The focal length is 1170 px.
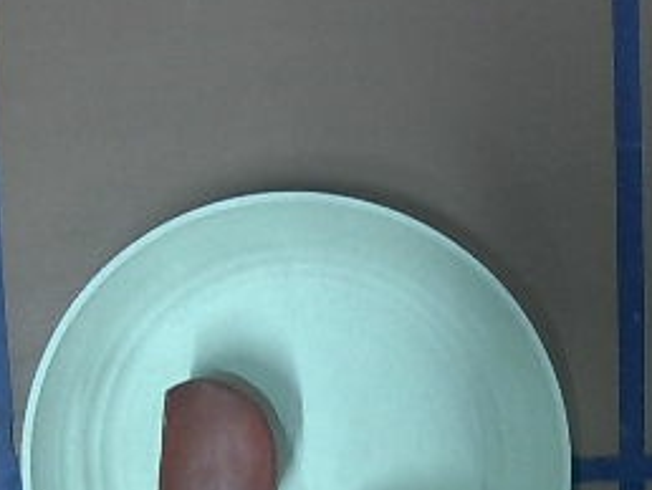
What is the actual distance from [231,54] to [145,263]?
8.6 cm

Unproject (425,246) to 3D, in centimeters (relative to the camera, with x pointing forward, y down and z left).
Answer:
(42.7, 0.1, -3.6)

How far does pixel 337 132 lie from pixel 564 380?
128 mm

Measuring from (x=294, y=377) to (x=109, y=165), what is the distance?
10.6 centimetres

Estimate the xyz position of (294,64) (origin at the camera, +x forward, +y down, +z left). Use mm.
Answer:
(452, -67, 11)

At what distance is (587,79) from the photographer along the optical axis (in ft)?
1.46

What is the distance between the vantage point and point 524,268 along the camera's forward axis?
44.4cm

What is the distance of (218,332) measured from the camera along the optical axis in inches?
17.73

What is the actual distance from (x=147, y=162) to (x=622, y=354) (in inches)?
7.68

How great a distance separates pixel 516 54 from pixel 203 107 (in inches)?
4.70

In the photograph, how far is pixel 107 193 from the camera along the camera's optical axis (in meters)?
0.46

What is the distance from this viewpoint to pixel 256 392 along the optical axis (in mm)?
442

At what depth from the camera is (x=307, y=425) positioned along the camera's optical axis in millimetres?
447

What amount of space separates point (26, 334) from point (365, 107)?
0.512 feet

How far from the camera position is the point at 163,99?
1.494 feet

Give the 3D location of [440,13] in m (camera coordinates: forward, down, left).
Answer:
(0.448, -0.086, -0.043)

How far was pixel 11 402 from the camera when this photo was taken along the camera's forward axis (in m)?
0.46

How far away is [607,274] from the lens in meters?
0.44
